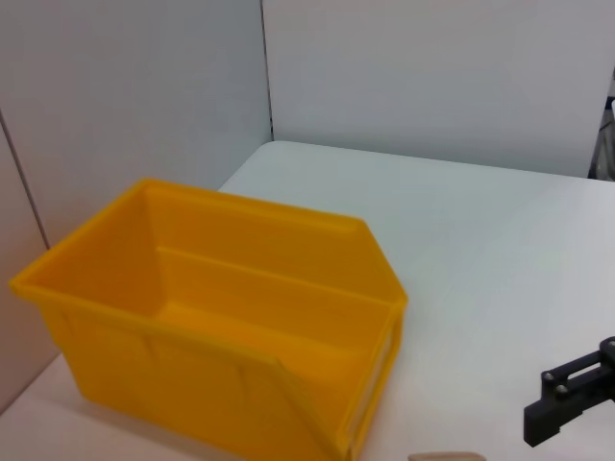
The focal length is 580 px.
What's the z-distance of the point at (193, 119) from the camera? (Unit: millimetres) 606 mm.
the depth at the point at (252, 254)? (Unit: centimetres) The camera is 44.0 cm from the point at (252, 254).
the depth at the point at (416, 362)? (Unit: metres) It's 0.448 m away.
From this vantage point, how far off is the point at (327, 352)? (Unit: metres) Maybe 0.457 m.
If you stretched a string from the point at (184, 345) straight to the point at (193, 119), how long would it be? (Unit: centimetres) Looks like 33.9 cm.
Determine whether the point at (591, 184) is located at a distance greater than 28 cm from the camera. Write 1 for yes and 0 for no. 1
